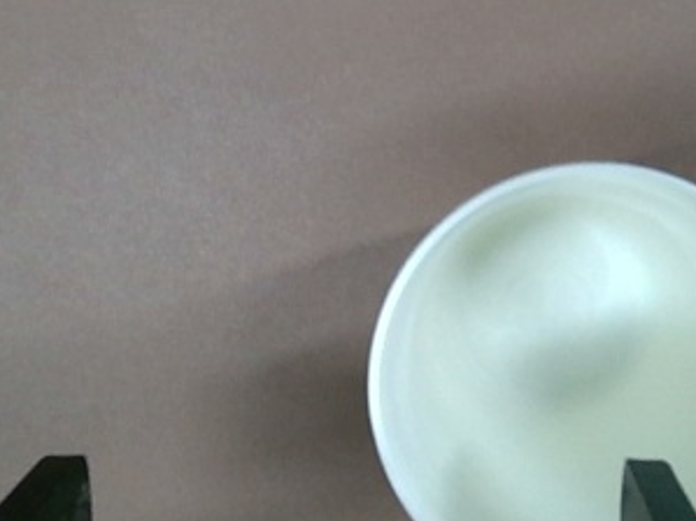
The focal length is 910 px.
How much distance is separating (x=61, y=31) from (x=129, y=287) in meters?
0.07

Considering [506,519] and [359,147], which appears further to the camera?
[359,147]

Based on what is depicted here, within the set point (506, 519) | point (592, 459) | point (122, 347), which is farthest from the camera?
point (122, 347)

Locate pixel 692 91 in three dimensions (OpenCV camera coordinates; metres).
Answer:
(0.089, -0.043, 0.224)

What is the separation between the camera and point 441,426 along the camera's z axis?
0.665 feet

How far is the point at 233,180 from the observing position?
0.24m

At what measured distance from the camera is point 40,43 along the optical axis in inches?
9.54

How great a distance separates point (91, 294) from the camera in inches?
9.78

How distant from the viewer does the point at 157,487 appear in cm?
25.2

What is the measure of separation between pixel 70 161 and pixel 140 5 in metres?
0.05

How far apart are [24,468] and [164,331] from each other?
0.05 metres

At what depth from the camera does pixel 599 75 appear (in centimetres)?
22.6

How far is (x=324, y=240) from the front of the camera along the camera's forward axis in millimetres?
239

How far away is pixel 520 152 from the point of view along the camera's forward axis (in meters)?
0.23

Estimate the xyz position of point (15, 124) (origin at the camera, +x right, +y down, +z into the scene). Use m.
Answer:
(-0.089, -0.037, 0.246)

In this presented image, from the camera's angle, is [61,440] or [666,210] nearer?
[666,210]

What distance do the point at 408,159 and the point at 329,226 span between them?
0.090 ft

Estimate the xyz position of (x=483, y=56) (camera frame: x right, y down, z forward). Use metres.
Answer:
(0.035, -0.053, 0.229)

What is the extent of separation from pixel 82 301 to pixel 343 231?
0.07 m

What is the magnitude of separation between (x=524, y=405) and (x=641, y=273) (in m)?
0.04

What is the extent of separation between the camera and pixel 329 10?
23.2 centimetres

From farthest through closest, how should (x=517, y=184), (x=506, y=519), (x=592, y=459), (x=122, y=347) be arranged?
(x=122, y=347) > (x=592, y=459) > (x=506, y=519) > (x=517, y=184)

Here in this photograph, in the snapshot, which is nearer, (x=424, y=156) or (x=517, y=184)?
(x=517, y=184)
